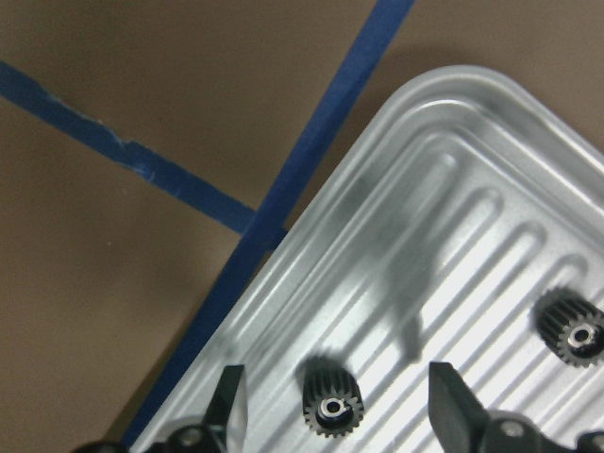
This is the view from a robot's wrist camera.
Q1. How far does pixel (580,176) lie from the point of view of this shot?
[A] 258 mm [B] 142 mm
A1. [B]

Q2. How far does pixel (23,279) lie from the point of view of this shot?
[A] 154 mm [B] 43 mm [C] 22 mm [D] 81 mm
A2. [A]

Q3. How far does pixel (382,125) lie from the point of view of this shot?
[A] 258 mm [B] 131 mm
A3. [B]

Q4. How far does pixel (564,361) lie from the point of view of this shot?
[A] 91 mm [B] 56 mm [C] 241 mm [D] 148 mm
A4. [D]

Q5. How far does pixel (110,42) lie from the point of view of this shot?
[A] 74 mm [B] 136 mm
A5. [B]

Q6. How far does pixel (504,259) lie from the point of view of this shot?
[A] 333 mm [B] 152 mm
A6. [B]

